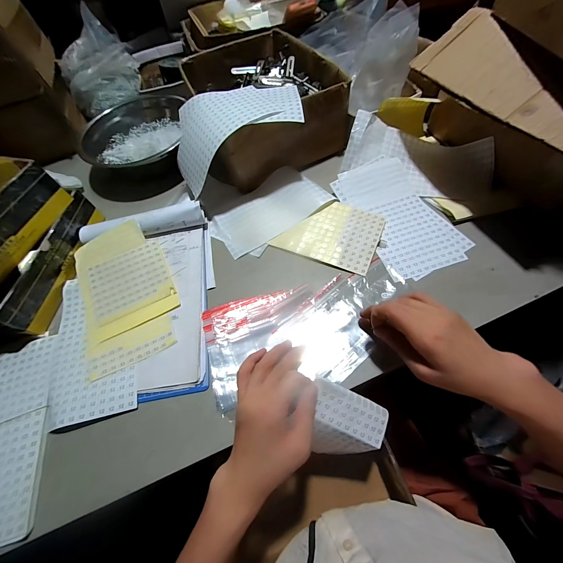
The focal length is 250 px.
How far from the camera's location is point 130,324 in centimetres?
38.3

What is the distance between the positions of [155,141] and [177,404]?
49.9 cm

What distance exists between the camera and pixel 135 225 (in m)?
0.441

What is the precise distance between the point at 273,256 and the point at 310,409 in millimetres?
243

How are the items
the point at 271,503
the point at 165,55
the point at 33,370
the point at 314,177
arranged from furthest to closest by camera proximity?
the point at 165,55, the point at 314,177, the point at 271,503, the point at 33,370

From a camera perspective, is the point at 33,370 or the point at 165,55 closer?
the point at 33,370

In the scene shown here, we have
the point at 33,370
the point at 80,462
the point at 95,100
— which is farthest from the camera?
the point at 95,100

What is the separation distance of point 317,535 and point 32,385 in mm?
419

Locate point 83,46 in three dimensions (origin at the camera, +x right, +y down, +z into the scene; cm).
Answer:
(-47.7, -56.6, 61.2)

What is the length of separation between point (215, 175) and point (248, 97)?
0.506ft

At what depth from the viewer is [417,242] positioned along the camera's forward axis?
417mm

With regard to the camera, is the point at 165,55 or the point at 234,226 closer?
the point at 234,226

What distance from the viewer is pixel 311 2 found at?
1.883 ft

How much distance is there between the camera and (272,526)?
1.291 feet

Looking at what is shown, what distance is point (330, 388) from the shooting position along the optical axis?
311 mm

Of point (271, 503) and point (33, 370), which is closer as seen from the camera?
point (33, 370)

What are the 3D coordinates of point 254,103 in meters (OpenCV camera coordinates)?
(-0.046, -0.297, 0.425)

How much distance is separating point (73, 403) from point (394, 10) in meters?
0.767

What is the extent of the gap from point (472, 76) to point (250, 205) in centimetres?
38.2

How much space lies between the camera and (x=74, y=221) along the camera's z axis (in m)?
0.442

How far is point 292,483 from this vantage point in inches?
16.18

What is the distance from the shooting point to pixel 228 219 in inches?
18.76

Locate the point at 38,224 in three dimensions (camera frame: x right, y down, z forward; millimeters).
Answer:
(-367, -86, 383)
